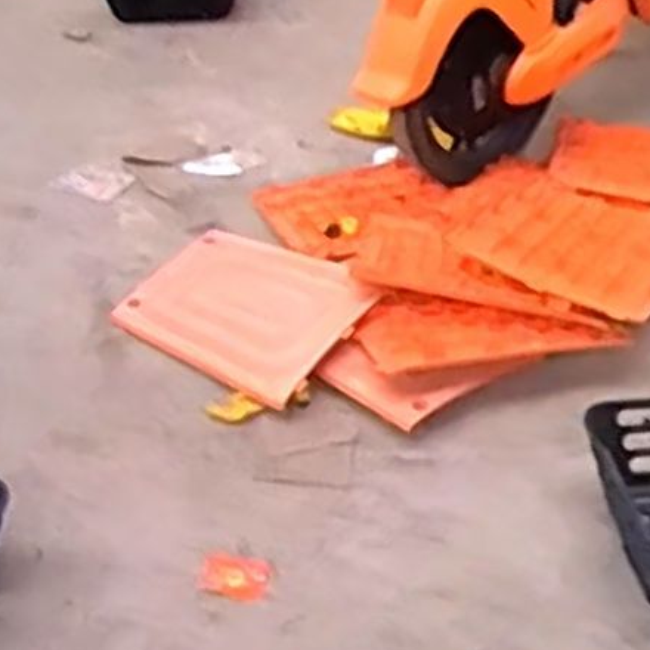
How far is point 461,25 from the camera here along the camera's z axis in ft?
5.288

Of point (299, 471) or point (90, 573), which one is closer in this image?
point (90, 573)

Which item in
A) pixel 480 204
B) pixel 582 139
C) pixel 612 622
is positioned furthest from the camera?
pixel 582 139

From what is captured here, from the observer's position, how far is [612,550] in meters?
1.235

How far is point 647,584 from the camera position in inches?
44.87

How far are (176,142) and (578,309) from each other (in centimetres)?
83.5

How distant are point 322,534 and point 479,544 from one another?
172 mm

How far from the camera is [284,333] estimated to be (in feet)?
4.836

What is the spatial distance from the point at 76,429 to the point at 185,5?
4.108 feet

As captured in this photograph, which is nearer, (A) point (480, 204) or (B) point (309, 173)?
(A) point (480, 204)

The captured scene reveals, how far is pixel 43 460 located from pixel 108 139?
77.8cm

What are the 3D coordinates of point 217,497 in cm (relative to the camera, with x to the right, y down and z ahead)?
(-12.7, 20.3, 129.9)

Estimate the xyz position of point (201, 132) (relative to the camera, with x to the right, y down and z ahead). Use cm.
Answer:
(-22.3, -34.8, 199.4)

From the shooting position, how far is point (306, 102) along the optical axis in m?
2.133

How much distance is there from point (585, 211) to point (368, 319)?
15.67 inches

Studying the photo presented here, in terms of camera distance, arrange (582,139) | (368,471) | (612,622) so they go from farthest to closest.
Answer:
(582,139), (368,471), (612,622)

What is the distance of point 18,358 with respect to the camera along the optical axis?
4.929 feet

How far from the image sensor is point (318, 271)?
5.082 feet

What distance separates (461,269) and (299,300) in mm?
222

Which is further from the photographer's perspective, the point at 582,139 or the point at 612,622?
the point at 582,139

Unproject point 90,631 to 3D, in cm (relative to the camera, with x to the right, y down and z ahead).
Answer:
(-24.5, 32.1, 113.7)

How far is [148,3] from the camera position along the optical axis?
234.4 centimetres

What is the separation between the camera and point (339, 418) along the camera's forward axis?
1.382 metres
